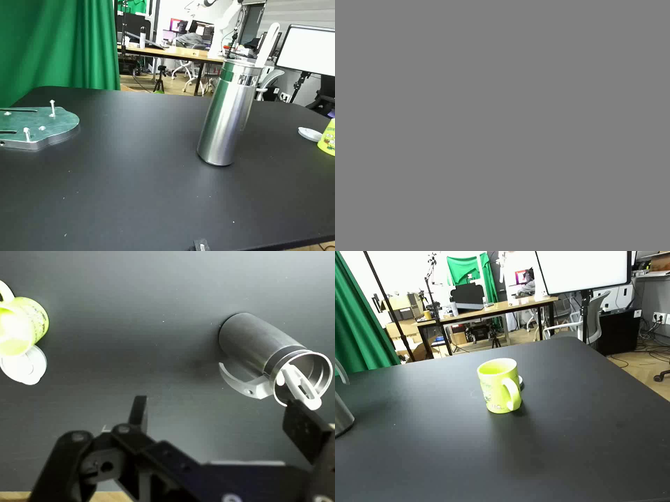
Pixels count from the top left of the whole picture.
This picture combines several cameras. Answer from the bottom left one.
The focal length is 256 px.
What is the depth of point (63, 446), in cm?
10.2
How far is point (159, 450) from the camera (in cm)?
9.4
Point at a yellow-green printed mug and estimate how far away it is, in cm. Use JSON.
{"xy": [11, 327], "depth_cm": 45.2}
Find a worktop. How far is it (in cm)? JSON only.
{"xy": [160, 345], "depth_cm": 54.2}
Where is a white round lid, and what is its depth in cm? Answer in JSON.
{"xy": [26, 367], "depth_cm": 50.8}
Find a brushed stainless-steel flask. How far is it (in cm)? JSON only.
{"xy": [255, 338], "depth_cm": 41.6}
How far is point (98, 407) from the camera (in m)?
0.587
